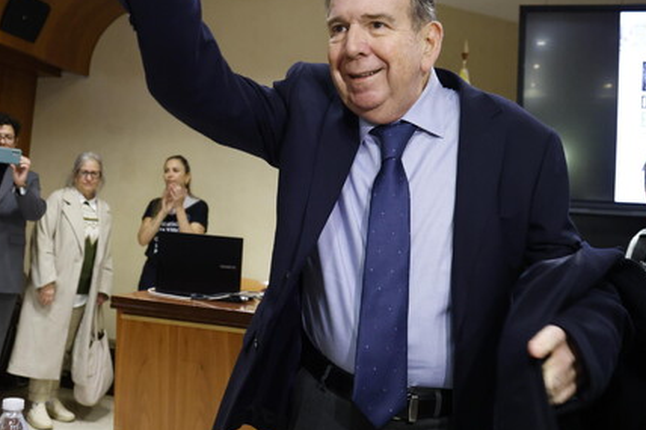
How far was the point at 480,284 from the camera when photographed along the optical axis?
114 centimetres

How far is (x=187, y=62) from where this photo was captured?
109 centimetres

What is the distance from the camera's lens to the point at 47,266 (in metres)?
4.23

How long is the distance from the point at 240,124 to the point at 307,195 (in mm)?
165

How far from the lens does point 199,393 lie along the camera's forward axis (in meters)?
2.76

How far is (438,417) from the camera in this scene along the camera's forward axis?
1176 millimetres

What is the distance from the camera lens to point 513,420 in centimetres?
94

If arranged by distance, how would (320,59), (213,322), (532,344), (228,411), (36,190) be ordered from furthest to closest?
(320,59), (36,190), (213,322), (228,411), (532,344)

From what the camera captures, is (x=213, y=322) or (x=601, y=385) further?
(x=213, y=322)

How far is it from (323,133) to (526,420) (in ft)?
1.82

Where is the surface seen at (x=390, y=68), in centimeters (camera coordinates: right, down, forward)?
(11, -24, 123)

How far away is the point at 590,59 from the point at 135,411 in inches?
130

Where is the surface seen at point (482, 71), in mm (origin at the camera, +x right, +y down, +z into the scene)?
(1174, -1065, 5524)

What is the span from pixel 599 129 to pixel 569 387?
385 cm

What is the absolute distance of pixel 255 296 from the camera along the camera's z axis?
10.0 ft

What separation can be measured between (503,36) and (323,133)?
469 centimetres

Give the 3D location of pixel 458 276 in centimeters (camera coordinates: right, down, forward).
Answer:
(20, 9, 115)

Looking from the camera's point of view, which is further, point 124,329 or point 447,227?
point 124,329

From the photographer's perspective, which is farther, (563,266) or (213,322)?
(213,322)

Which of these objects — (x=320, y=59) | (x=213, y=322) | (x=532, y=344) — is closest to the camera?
(x=532, y=344)

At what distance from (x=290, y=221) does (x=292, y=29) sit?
14.9 ft

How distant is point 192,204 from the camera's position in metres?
4.68

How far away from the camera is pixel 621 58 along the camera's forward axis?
4.47m
